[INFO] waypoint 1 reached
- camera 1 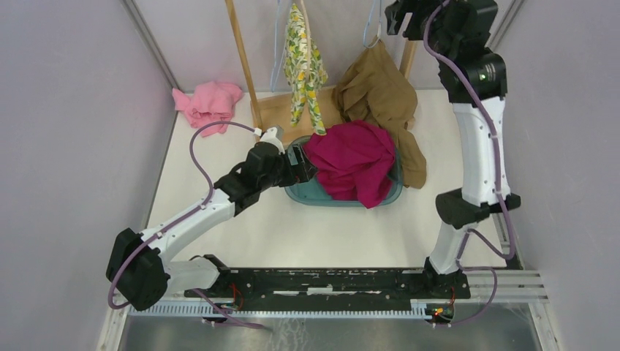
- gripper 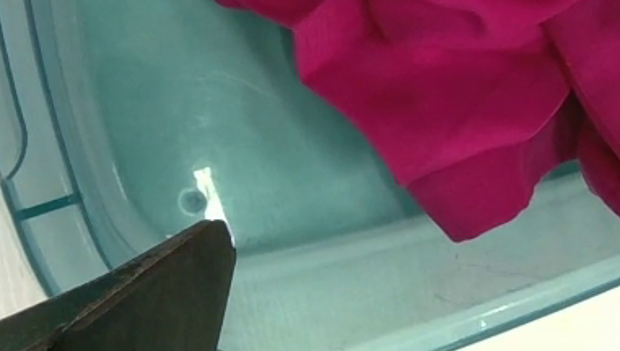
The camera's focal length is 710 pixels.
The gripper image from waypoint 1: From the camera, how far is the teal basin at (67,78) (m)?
Depth: 0.273 meters.

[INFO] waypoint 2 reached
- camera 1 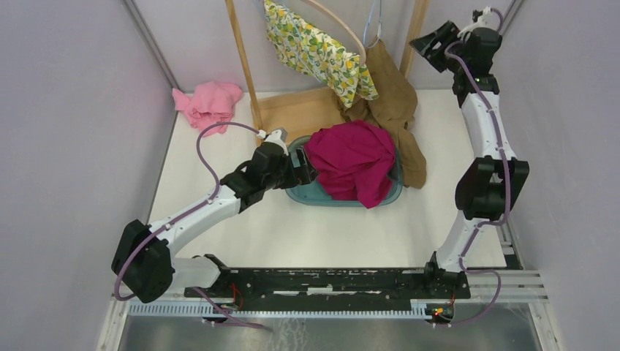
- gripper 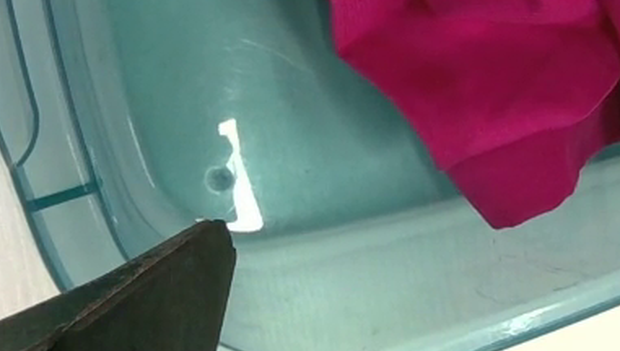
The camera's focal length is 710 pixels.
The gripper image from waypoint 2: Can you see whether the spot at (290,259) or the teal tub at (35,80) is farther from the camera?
Probably the spot at (290,259).

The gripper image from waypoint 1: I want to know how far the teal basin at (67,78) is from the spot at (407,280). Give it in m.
~0.148 meters

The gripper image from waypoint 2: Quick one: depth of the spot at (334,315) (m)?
Its depth is about 0.236 meters.

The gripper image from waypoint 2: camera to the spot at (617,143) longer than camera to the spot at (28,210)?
Yes.

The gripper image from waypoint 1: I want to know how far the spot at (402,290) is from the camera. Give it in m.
Close to 0.275 meters.

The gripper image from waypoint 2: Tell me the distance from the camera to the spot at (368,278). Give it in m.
I'd estimate 0.264 meters.

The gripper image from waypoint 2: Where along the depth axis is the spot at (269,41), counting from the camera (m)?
Looks like 0.273 meters.

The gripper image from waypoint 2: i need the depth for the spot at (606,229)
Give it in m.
Depth: 0.281 meters.

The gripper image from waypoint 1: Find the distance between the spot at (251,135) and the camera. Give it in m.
0.301 meters.

